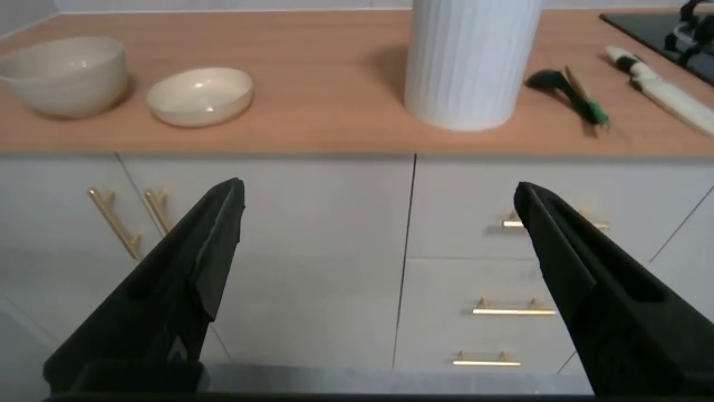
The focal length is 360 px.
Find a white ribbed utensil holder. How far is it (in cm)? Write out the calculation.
Pixel: (471, 56)
Edge pixels: (407, 57), (526, 67)
Size in the image = √((526 - 407)² + (67 - 57)²) = 119 px
Real size ≈ 13.3 cm
Depth = focal length × real size / size in the image = 360 × 13.3 / 119 = 40.2 cm
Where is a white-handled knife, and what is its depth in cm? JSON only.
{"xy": [658, 85], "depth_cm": 49.6}
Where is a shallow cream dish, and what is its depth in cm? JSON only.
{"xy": [201, 95], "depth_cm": 50.2}
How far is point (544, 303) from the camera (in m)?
0.666
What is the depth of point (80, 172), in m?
0.484
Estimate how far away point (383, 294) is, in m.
0.673
